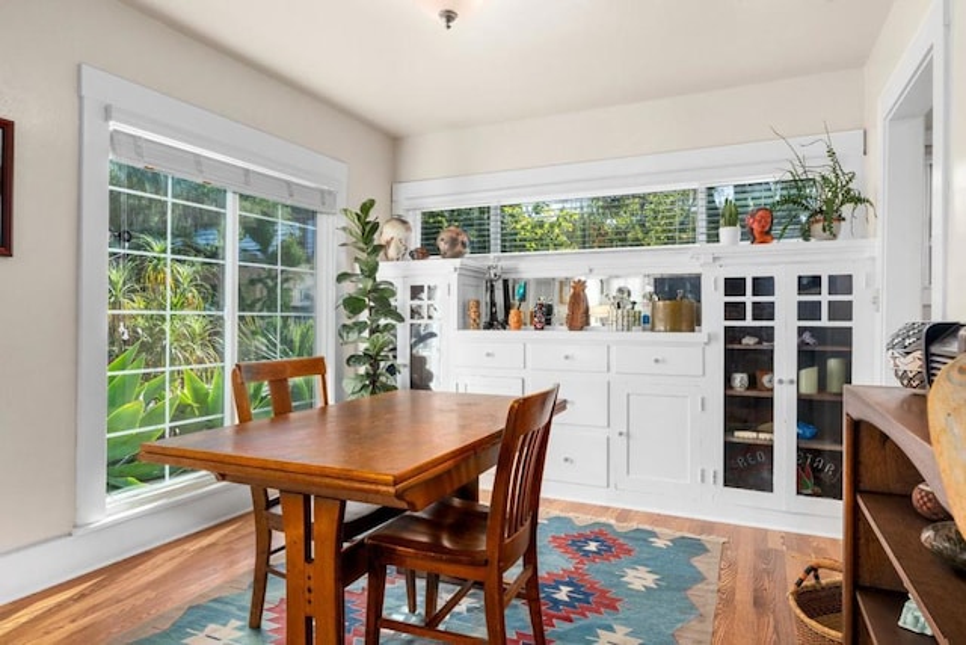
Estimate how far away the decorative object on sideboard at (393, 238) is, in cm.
432.4
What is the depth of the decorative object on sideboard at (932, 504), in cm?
133.0
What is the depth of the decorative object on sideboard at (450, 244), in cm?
422.3
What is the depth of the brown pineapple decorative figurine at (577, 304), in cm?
390.0
